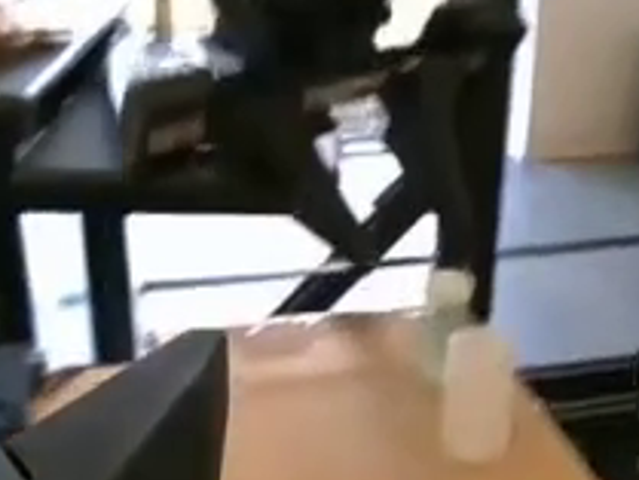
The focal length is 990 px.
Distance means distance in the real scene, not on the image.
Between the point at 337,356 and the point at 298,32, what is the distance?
22.5 cm

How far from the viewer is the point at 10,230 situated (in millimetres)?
1091

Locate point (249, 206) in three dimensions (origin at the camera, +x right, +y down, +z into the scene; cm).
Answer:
(-3.0, -1.5, 43.1)

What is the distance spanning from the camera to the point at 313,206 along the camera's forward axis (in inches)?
16.70

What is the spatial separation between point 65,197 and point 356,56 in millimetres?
697

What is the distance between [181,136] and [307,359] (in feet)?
0.71

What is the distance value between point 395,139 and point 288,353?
177 millimetres

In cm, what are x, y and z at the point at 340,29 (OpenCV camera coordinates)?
(0.9, -9.0, 41.9)

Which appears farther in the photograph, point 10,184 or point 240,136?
point 10,184

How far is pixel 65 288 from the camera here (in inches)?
87.93

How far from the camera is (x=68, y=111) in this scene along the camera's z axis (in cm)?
120.6

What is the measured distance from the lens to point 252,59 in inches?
16.55

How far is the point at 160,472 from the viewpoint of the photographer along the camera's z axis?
0.08m

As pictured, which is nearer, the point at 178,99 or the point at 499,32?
the point at 178,99

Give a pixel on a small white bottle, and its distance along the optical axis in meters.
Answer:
[472, 386], 0.472 meters

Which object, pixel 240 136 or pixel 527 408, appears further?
pixel 527 408

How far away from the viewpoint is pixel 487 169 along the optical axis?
63.1 cm

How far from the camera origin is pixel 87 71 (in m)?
1.28
